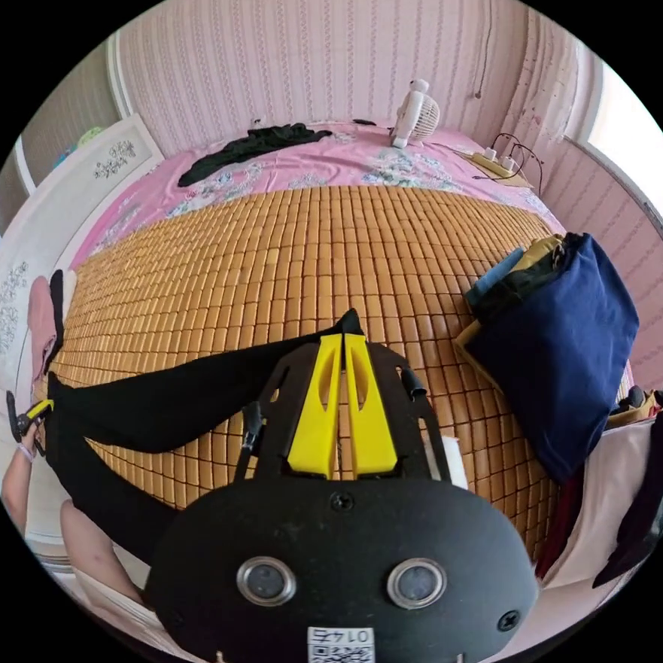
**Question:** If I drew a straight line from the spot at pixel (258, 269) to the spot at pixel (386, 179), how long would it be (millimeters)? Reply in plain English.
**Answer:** Around 497 millimeters.

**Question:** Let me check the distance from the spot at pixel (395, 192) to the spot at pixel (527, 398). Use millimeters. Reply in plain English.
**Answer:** Somewhere around 593 millimeters.

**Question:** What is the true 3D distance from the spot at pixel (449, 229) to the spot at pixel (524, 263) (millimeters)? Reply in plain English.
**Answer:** ~222 millimeters

